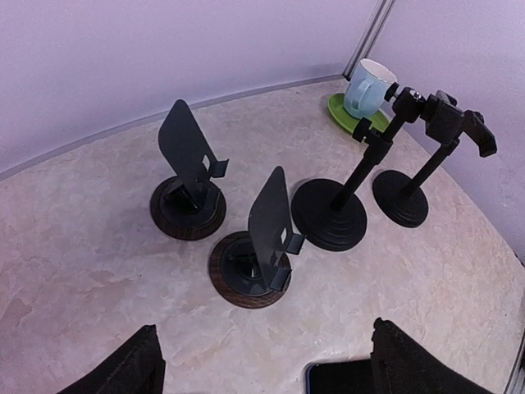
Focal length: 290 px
Operator: Is the phone stand at (183, 145) further left than the gripper is? Answer yes or no.
Robot: yes
Operator: To aim straight at the phone stand at (183, 145), how far up or down in the gripper's own frame should the gripper travel, in cm?
Robot: 1.6 cm up
Operator: How much more forward travel do the fingers need to be level with the phone stand at (183, 145), in cm?
Robot: 19.1 cm
